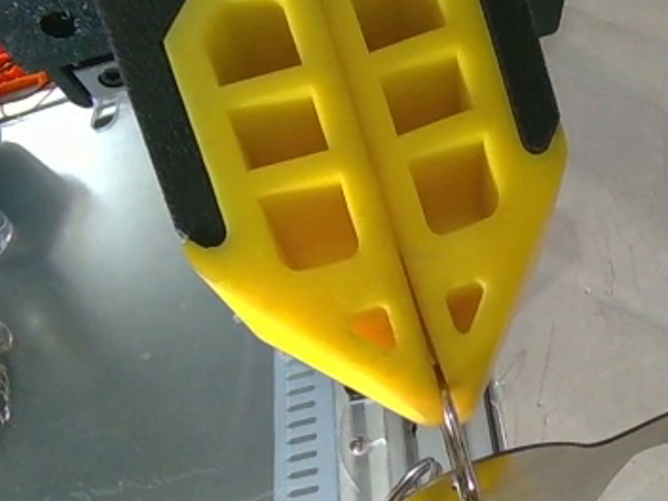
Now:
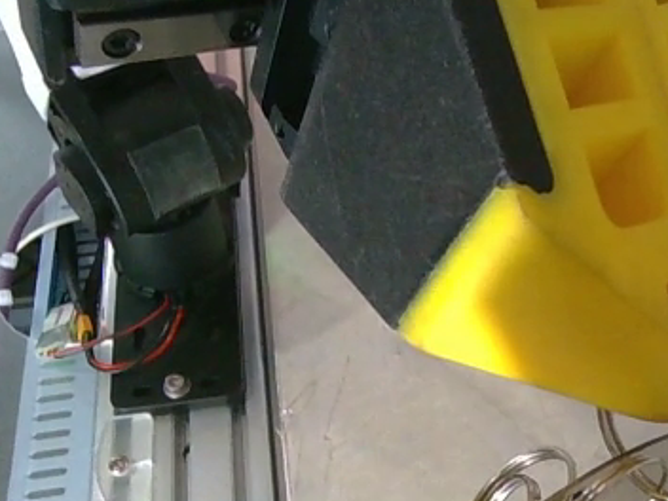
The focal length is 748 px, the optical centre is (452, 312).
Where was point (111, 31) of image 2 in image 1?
moved
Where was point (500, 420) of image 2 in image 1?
out of view
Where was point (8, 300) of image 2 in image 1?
hidden
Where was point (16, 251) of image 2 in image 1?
hidden
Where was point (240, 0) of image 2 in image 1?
moved
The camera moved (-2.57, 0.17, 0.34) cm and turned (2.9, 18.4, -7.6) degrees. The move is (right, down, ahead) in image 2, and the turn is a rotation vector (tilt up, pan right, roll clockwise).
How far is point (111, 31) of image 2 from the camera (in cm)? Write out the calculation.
Same point in image 1: it moved, so can't triangulate
Depth ≈ 10.1 cm
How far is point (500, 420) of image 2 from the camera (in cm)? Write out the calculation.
Same point in image 1: out of view, so can't triangulate
Depth ≈ 41.8 cm
